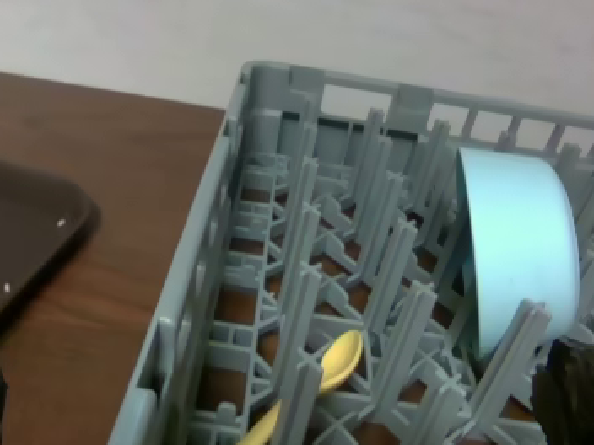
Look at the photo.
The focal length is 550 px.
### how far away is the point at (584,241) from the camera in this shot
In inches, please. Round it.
18

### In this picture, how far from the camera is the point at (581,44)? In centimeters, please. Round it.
57

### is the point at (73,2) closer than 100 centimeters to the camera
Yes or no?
yes

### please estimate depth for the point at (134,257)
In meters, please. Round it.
0.38

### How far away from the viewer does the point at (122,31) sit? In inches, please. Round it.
22

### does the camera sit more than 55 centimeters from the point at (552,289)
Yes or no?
no

